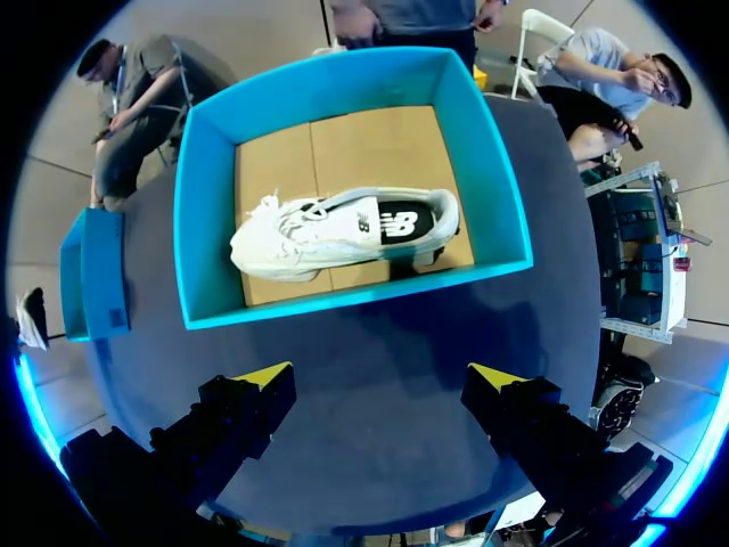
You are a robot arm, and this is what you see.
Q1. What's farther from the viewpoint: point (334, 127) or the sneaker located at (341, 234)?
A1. I think point (334, 127).

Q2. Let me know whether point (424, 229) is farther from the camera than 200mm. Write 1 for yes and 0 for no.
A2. 1

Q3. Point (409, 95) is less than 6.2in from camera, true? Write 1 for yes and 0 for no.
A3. 0

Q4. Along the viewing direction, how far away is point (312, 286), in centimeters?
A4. The camera is 33.4cm from point (312, 286).

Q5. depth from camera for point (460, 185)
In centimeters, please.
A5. That's 32.3cm.

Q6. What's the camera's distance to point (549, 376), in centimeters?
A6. Maybe 35.1cm.

